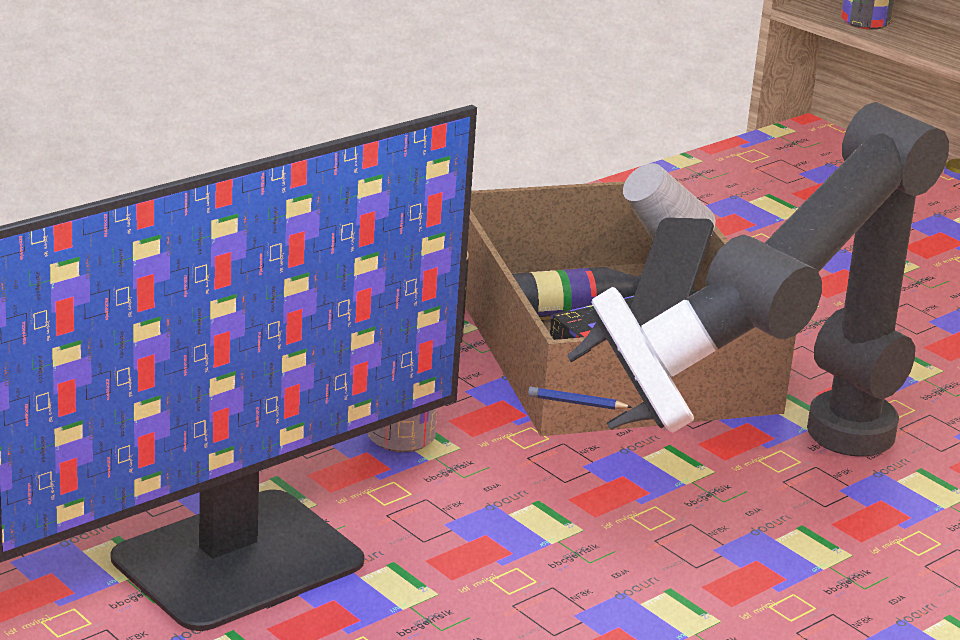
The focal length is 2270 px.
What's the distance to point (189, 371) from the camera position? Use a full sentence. Relative to the camera, point (189, 371) sits at a depth of 216 cm.
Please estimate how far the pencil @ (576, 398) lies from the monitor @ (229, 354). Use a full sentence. The monitor @ (229, 354) lies at a distance from the pencil @ (576, 398) of about 35 cm.
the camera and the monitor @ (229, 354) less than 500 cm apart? Yes
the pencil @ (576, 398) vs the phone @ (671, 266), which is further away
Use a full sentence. Out of the pencil @ (576, 398) and the phone @ (671, 266), the one further from the camera is the phone.
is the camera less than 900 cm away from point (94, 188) Yes
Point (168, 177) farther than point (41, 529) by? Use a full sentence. The distance from the camera to point (168, 177) exceeds that to point (41, 529) by 300 cm.
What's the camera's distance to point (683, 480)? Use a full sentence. In camera coordinates, point (683, 480) has a depth of 251 cm.
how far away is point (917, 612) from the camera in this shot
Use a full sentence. Measured from the camera, point (917, 612) is 231 cm away.
